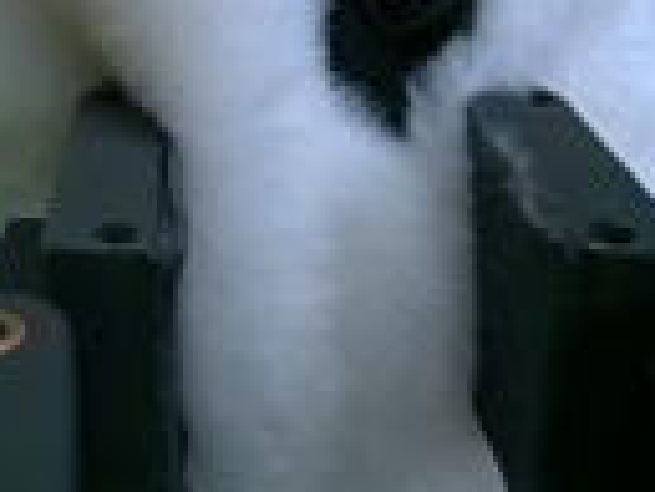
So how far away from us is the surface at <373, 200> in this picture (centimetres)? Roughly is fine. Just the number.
9
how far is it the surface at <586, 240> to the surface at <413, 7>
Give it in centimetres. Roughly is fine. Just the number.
3
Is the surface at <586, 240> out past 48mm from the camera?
yep
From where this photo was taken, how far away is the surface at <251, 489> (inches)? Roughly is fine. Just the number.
4
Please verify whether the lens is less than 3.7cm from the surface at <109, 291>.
nope
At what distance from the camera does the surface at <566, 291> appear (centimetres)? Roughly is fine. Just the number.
8
